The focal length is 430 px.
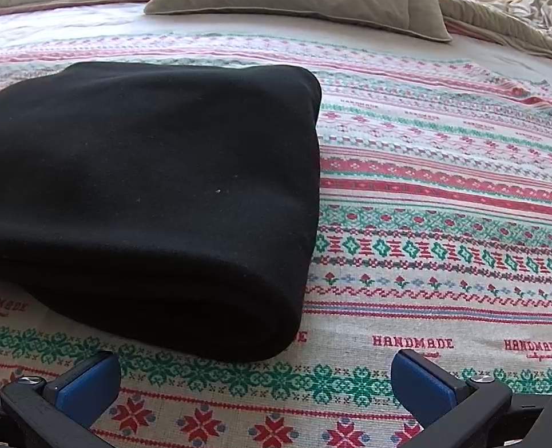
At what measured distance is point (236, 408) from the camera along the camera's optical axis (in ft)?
0.505

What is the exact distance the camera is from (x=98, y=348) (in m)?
0.169

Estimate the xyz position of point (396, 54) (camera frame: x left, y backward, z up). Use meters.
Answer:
(-0.197, -0.640, 0.277)

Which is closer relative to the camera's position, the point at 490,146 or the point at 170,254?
the point at 170,254

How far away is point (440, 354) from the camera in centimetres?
18.0

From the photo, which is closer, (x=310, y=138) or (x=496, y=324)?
(x=496, y=324)

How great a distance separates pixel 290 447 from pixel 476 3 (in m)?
1.219

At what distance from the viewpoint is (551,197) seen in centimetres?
31.1

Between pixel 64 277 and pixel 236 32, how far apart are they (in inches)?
24.27

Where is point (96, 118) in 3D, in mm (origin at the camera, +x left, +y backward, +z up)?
(103, -227, 63)

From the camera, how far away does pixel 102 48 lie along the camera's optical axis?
579 millimetres

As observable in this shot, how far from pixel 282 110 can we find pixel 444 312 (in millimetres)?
157

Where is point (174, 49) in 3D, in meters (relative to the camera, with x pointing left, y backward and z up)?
(0.142, -0.568, 0.253)

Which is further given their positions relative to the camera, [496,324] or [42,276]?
[496,324]

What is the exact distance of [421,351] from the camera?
182mm

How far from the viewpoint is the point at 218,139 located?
0.230m

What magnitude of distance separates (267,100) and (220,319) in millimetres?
155

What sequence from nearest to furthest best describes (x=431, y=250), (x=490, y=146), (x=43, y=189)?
(x=43, y=189) → (x=431, y=250) → (x=490, y=146)

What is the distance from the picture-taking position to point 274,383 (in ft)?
0.539

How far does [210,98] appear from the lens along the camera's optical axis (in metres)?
0.253

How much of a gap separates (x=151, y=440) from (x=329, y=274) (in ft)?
0.399

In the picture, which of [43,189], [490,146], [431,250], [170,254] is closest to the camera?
[170,254]

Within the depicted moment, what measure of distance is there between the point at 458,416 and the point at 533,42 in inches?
48.87
